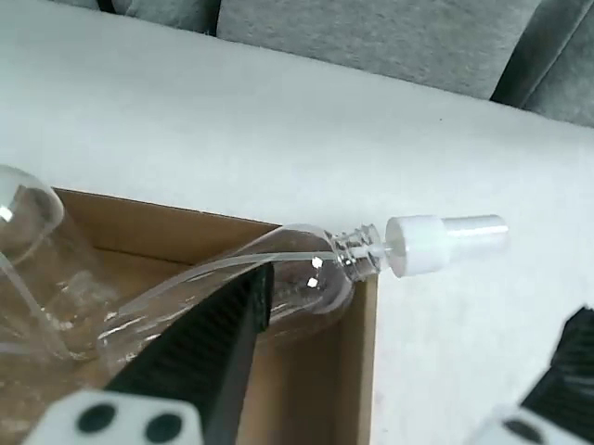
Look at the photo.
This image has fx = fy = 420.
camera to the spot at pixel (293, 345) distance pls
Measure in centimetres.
20.1 cm.
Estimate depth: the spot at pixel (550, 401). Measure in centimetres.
7.8 cm.
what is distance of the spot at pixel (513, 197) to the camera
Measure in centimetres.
26.5 cm.
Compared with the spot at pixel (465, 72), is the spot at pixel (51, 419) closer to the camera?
Yes.
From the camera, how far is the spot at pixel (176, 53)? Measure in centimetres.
31.5 cm.
